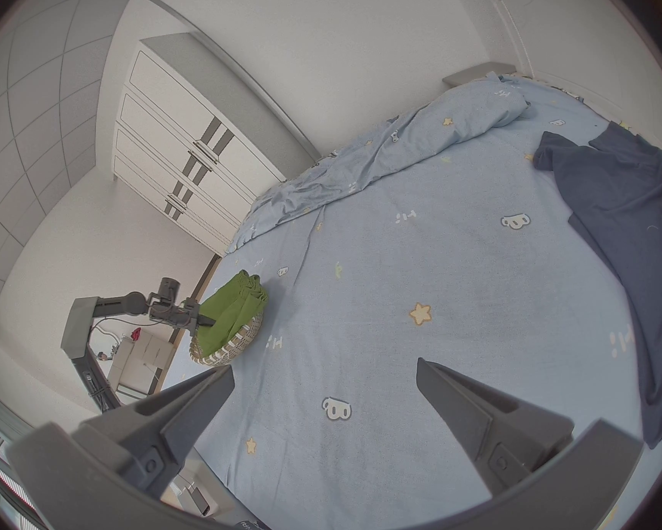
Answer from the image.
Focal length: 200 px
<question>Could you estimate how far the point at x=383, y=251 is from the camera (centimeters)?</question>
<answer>about 42.7 centimetres</answer>
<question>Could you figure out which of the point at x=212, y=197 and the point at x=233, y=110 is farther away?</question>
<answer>the point at x=212, y=197</answer>
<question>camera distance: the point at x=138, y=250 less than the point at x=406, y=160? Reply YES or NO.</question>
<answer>NO</answer>
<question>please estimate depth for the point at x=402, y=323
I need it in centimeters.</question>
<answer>about 30.6 centimetres</answer>
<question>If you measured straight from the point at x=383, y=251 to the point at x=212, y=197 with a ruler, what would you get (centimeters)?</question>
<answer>about 173.3 centimetres</answer>
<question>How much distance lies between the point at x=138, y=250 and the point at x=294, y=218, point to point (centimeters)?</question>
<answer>about 252.1 centimetres</answer>
